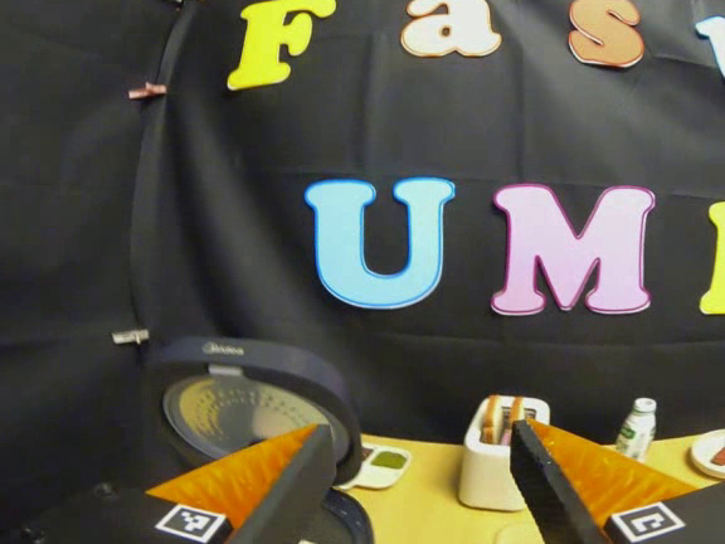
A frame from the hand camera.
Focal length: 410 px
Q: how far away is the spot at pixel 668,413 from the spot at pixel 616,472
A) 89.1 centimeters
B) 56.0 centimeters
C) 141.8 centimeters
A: A
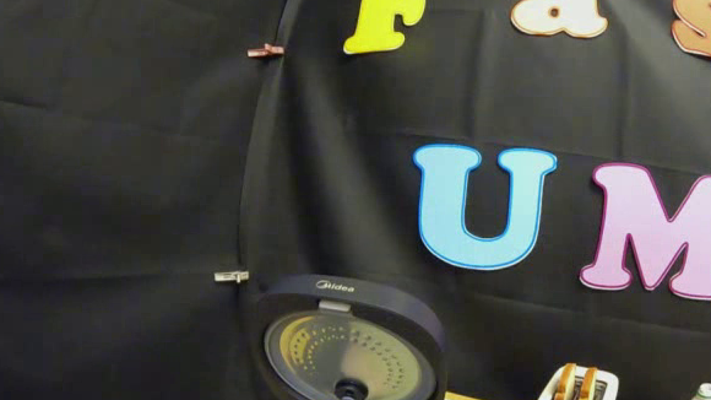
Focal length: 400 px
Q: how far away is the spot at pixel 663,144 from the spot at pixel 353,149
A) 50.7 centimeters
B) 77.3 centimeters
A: B
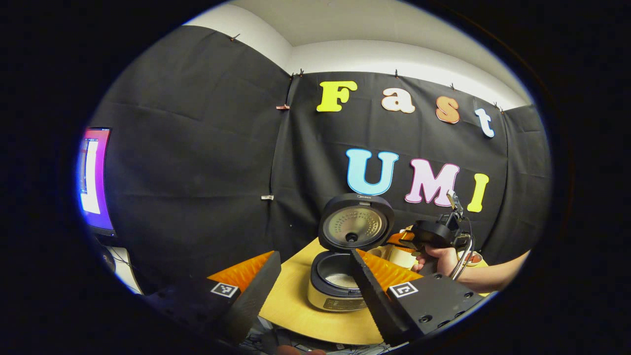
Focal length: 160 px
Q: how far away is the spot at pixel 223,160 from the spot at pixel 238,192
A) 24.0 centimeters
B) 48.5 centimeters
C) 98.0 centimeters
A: A
